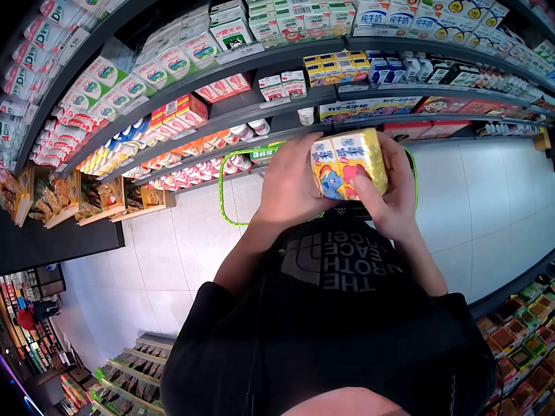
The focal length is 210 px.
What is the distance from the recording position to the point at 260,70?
2.117ft

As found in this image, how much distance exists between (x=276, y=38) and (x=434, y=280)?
0.541 m

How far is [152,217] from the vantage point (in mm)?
1541

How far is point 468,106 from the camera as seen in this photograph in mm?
616

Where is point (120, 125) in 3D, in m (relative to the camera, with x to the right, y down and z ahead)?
(-0.514, -0.266, 0.517)

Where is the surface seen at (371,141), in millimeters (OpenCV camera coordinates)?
(108, -78, 222)

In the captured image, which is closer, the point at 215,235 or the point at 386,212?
the point at 386,212

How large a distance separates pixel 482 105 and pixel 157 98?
4.377 ft

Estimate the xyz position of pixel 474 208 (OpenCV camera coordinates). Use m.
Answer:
(1.458, -0.008, 1.074)

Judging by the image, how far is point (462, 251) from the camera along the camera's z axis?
1.121 metres

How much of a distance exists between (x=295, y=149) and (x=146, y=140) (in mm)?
692

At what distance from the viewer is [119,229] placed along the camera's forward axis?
1.563 meters

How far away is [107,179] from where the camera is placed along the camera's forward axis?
82.8 centimetres

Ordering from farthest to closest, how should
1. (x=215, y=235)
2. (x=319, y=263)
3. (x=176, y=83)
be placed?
(x=215, y=235) → (x=176, y=83) → (x=319, y=263)

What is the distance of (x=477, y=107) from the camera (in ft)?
1.988

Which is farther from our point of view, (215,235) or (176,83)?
(215,235)

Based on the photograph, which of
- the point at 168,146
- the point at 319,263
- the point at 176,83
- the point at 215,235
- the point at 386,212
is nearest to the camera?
the point at 386,212

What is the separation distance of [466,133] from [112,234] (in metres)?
2.944

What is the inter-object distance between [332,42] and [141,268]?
2029mm

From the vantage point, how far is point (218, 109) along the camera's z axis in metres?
0.684

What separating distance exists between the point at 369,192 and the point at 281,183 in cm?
11.8

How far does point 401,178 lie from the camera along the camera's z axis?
0.751 feet
